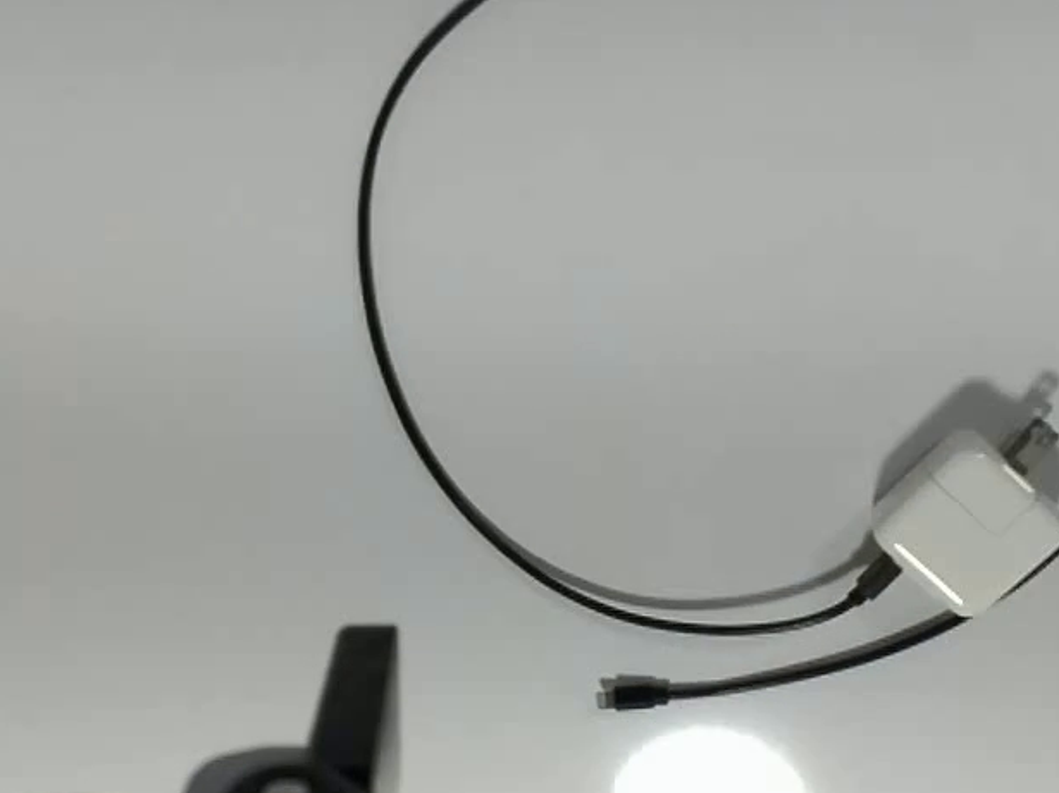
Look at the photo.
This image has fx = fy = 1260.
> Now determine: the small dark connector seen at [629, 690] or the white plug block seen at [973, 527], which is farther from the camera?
Probably the small dark connector.
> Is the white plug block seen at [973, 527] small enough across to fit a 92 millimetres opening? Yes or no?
Yes.
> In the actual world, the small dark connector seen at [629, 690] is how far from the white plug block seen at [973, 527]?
They're about 13.7 centimetres apart.
